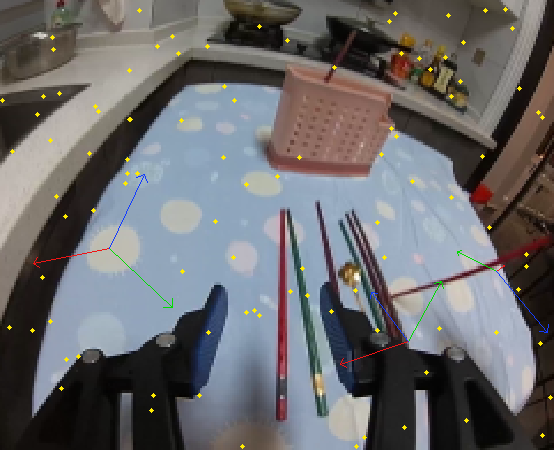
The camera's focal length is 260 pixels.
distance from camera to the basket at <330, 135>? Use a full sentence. The camera is separated from the basket at <330, 135> by 35.6 centimeters.
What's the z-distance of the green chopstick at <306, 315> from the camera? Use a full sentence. The image puts the green chopstick at <306, 315> at a depth of 24.4 centimeters.
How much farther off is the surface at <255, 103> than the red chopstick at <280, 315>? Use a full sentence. The front-to-back separation from the red chopstick at <280, 315> back to the surface at <255, 103> is 28.6 centimeters.
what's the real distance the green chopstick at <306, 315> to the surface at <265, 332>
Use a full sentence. Measured in 3D, the distance from the green chopstick at <306, 315> to the surface at <265, 332> is 4.4 centimeters.
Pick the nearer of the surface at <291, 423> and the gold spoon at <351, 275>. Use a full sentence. The nearer to the camera, of the surface at <291, 423> and the gold spoon at <351, 275>, is the surface at <291, 423>.
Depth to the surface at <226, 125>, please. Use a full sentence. The z-distance from the camera to the surface at <226, 125> is 43.6 centimeters.
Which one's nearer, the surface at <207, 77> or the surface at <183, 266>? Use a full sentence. Comparing the surface at <207, 77> with the surface at <183, 266>, the nearer to the camera is the surface at <183, 266>.
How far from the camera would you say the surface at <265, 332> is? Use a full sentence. The surface at <265, 332> lies at roughly 22.4 centimeters from the camera.
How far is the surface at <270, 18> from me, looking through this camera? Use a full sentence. The depth at the surface at <270, 18> is 74.9 centimeters.
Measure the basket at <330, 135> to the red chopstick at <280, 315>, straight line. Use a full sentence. The basket at <330, 135> and the red chopstick at <280, 315> are 25.3 centimeters apart.
